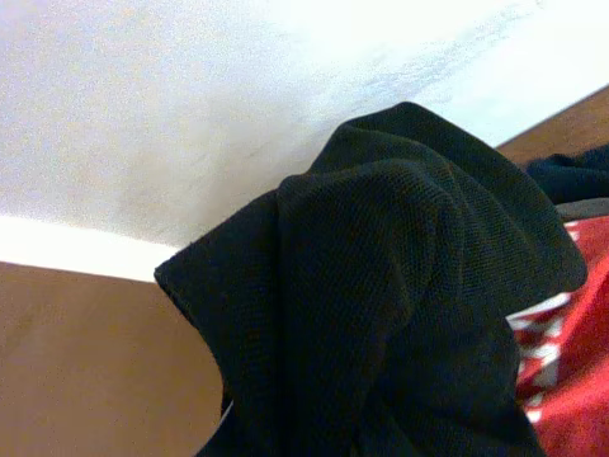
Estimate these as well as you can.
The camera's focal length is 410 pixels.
camera depth of the spot at (x=569, y=184):
265 mm
farther from viewpoint the spot at (x=223, y=172) vs the spot at (x=229, y=95):
the spot at (x=223, y=172)
camera distance difference the spot at (x=8, y=370) vs the spot at (x=242, y=420):
250 mm
depth to the spot at (x=382, y=95):
286 mm
dist the spot at (x=242, y=420) to the spot at (x=569, y=184):
279 mm
distance from camera to the spot at (x=563, y=146):
318 mm
